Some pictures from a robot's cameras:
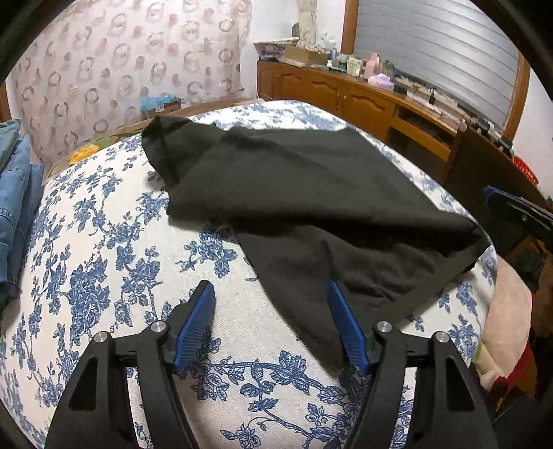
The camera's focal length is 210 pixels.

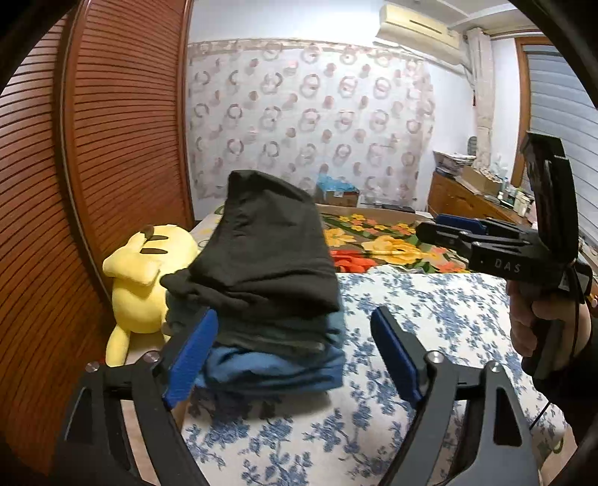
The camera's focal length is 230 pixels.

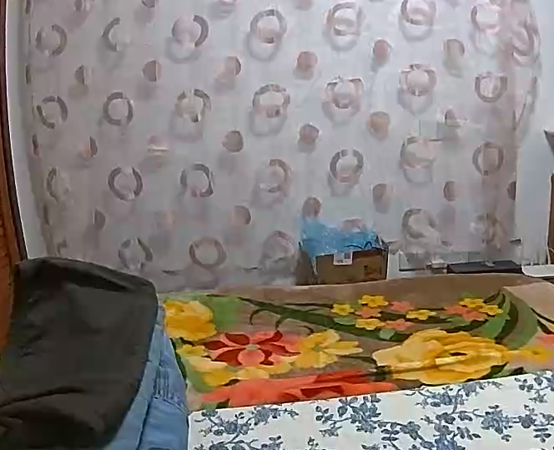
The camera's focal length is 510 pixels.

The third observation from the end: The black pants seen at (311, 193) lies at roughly 6.0 in from the camera.
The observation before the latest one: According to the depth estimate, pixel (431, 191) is 76.4 in from the camera.
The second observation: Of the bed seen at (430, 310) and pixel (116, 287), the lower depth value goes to the bed seen at (430, 310).
